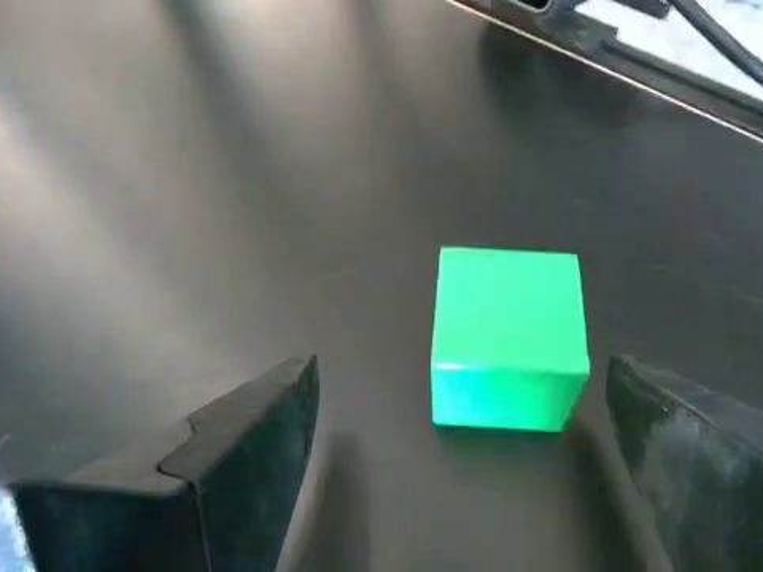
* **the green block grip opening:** 29 millimeters
